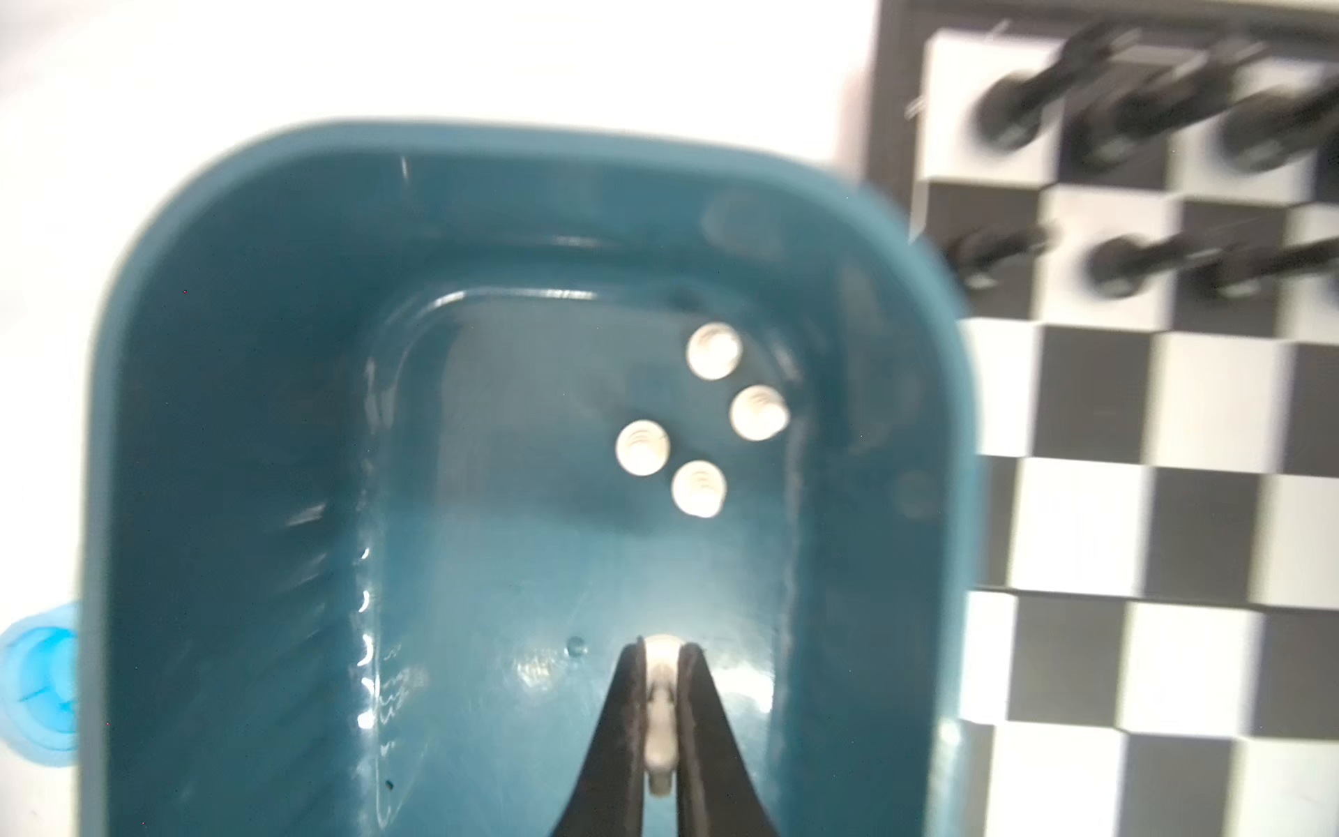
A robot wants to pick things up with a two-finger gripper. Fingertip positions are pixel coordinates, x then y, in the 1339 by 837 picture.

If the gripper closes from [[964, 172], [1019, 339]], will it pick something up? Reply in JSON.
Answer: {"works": true}

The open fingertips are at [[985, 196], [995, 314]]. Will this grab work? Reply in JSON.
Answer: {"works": true}

